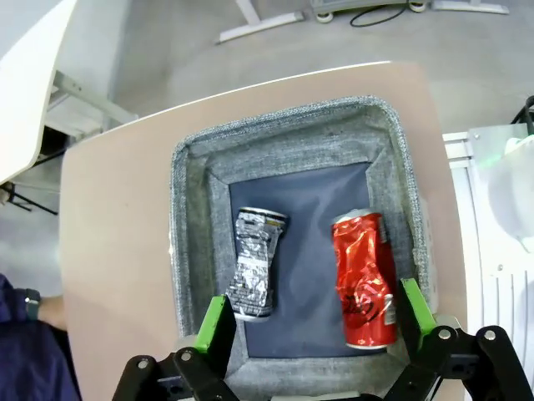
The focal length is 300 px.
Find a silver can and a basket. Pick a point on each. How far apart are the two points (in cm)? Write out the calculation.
Silver can: pixel (256, 263), depth ≈ 28.7 cm
Basket: pixel (188, 251), depth ≈ 30.1 cm
Offset across the image ≈ 7.2 cm
Depth offset = 30.1 − 28.7 = 1.4 cm
Straight-line distance = √(offset across the image² + depth offset²) = √(7.2² + 1.4²) = 7.3 cm
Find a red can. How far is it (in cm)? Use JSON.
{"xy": [365, 280], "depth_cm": 23.4}
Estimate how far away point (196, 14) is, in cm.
147.6
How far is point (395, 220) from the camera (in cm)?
26.7
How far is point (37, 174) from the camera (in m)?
1.68
